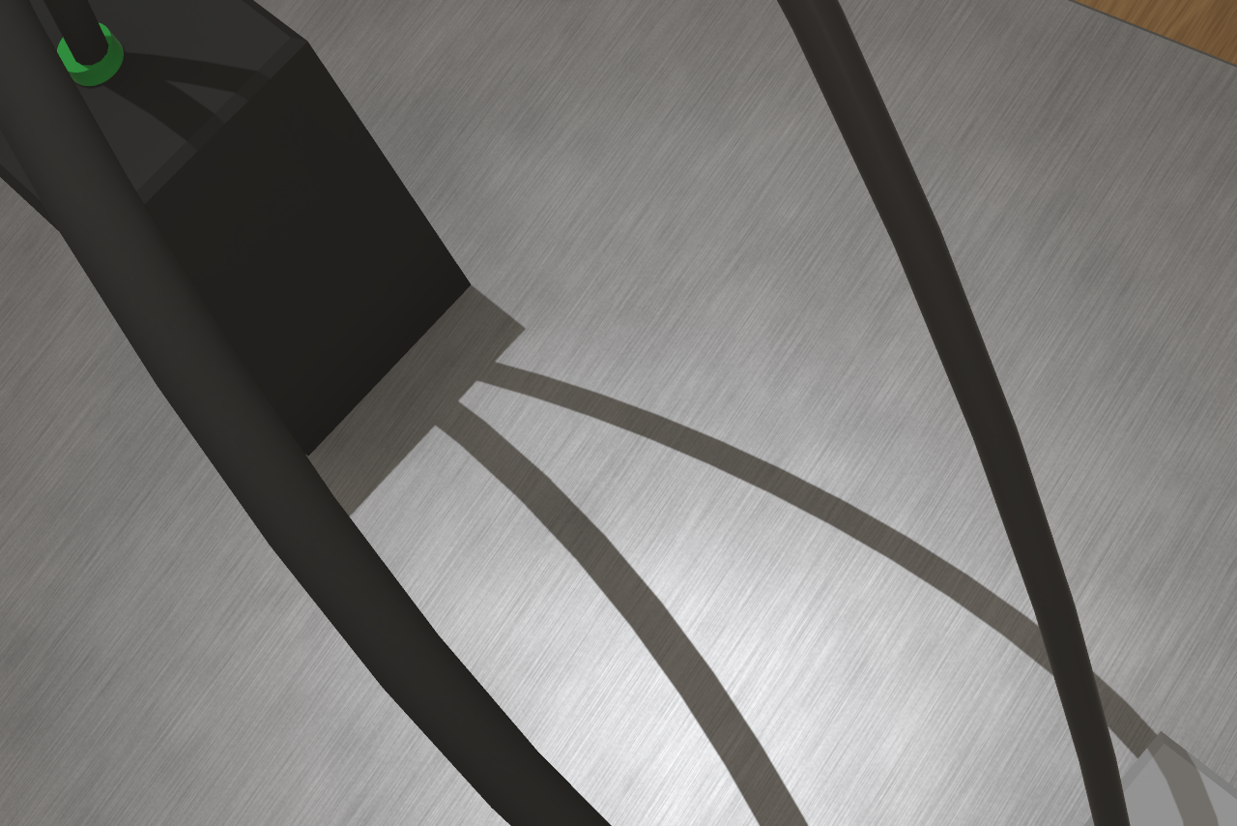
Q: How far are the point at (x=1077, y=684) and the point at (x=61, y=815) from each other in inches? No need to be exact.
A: 11 inches
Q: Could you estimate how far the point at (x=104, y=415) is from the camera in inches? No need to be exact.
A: 17 inches
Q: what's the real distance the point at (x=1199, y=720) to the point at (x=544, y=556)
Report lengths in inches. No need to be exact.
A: 6 inches
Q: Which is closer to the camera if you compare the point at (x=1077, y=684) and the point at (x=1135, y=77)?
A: The point at (x=1077, y=684)
